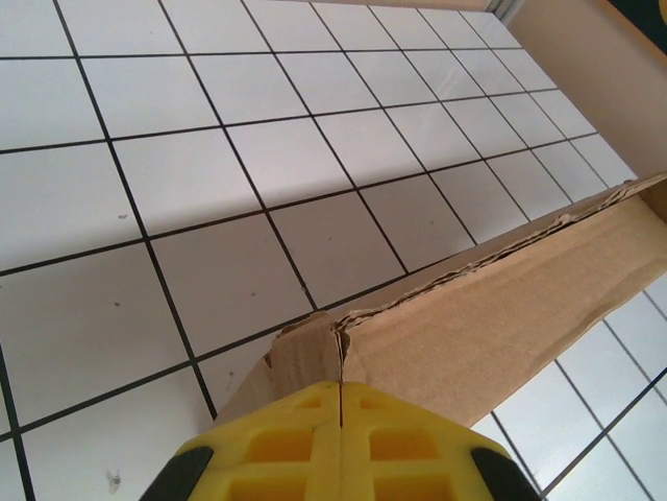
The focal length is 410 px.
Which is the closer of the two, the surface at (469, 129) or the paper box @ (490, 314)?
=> the paper box @ (490, 314)
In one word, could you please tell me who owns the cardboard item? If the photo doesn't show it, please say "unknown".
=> Unknown
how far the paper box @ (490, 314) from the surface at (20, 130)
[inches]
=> 14.2 in
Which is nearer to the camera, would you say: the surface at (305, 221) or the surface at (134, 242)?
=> the surface at (134, 242)
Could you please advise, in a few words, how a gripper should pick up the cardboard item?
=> Pinch its upright edge gently.
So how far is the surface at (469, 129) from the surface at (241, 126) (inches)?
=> 11.8 in
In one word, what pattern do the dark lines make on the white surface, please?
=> Grid
